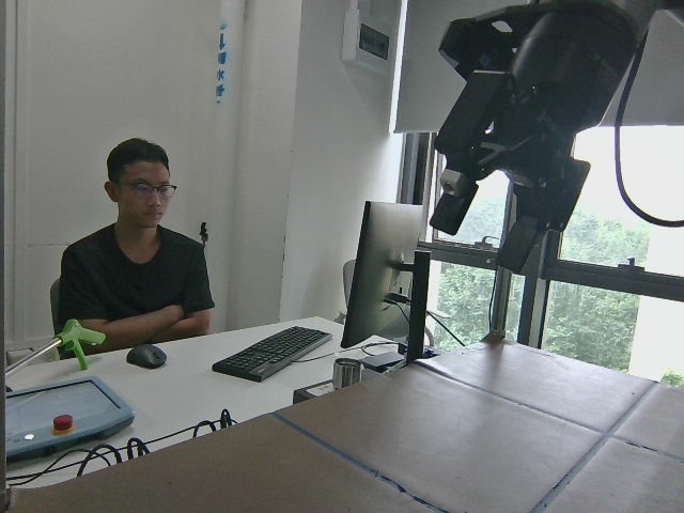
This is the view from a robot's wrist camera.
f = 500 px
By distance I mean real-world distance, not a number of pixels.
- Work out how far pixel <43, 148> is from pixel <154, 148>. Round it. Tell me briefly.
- The 3D distance between pixel <43, 148> and pixel <154, 148> comes to 1.0 metres.
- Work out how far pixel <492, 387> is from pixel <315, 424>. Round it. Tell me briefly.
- The 3D distance between pixel <492, 387> and pixel <315, 424> comes to 0.4 metres.
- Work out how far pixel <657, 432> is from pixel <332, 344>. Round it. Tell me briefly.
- The 3D distance between pixel <657, 432> and pixel <332, 344> comes to 0.9 metres.
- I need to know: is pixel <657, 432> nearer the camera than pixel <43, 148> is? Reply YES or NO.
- YES
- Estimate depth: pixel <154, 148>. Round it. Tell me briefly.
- The depth at pixel <154, 148> is 1.6 metres.
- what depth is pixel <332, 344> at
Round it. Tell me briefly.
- In camera coordinates, pixel <332, 344> has a depth of 1.5 metres.
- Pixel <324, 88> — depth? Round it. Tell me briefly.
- The range from the camera to pixel <324, 88> is 2.6 metres.
